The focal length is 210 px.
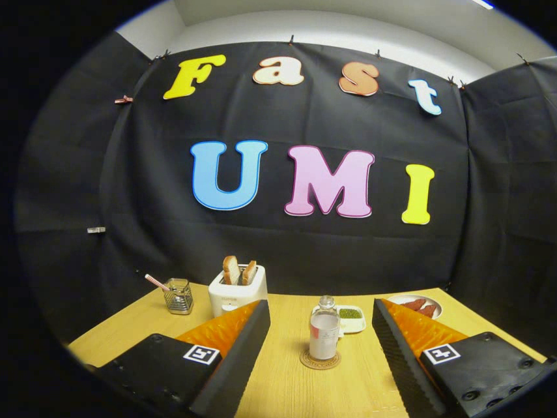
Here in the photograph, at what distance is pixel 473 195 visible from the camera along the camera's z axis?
0.77 metres

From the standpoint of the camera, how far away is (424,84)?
0.81m

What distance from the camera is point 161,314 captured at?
0.52 m

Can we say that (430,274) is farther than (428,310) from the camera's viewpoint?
Yes

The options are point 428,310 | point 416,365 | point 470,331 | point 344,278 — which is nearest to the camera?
point 416,365

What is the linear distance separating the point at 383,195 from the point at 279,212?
16.94 inches

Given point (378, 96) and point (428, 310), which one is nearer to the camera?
point (428, 310)

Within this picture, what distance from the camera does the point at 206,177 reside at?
0.82 metres

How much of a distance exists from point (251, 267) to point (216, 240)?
1.050 ft

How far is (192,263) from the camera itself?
0.81 metres

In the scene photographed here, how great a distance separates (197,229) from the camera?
2.670 feet

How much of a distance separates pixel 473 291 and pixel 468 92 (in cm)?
140.1

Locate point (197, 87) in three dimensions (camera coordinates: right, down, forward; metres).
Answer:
(-0.435, -0.660, 0.819)

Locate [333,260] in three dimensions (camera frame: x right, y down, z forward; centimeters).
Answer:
(21.0, 23.3, 79.6)

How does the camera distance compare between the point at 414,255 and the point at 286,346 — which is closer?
the point at 286,346

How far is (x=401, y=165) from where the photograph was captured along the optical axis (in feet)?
2.62

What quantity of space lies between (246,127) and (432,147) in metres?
0.88

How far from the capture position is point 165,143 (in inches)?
32.19

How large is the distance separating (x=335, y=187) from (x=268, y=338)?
25.21 inches

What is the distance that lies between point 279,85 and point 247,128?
0.28m

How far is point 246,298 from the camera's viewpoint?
0.43 m

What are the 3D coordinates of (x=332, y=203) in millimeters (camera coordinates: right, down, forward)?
(205, -24, 797)

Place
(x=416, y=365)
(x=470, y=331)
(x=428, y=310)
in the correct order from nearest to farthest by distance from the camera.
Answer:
(x=416, y=365) < (x=470, y=331) < (x=428, y=310)
